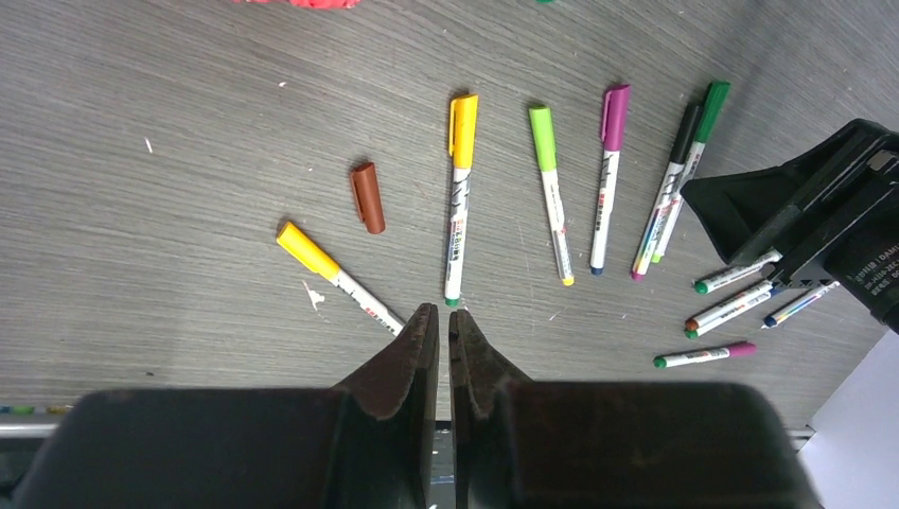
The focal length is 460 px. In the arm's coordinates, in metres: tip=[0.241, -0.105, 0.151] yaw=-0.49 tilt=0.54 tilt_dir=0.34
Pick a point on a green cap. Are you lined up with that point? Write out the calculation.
Green cap: at (541, 117)
Going straight down, the gripper lands at: (356, 190)
Gap right in the picture ~ 0.112 m
Gap up in the picture ~ 0.034 m
Picture right, in the arm's axes = (cos(yaw), sin(yaw)) = (cos(-0.49), sin(-0.49)) = (0.882, -0.471)
Picture up, in the arm's axes = (-sin(yaw), cos(yaw)) = (0.471, 0.882)
Move = gap right * picture right + gap up * picture up = 0.112 * (0.882, -0.471) + 0.034 * (0.471, 0.882) = (0.115, -0.023) m
New position = tip + move = (0.241, -0.105) + (0.115, -0.023) = (0.356, -0.128) m
Length of the move = sqrt(0.115**2 + (-0.023)**2) = 0.117 m
Lined up (within 0.02 m)? 0.117 >= 0.02, so no
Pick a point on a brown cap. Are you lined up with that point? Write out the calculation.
Brown cap: at (364, 179)
Going straight down, the gripper lands at: (356, 190)
Gap right in the picture ~ 0.003 m
Gap up in the picture ~ 0.006 m
Picture right, in the arm's axes = (cos(yaw), sin(yaw)) = (cos(-0.49), sin(-0.49)) = (0.882, -0.471)
Picture up, in the arm's axes = (-sin(yaw), cos(yaw)) = (0.471, 0.882)
Move = gap right * picture right + gap up * picture up = 0.003 * (0.882, -0.471) + 0.006 * (0.471, 0.882) = (0.005, 0.004) m
New position = tip + move = (0.241, -0.105) + (0.005, 0.004) = (0.246, -0.101) m
Length of the move = sqrt(0.005**2 + 0.004**2) = 0.006 m
Lined up (within 0.02 m)? 0.006 < 0.02, so yes
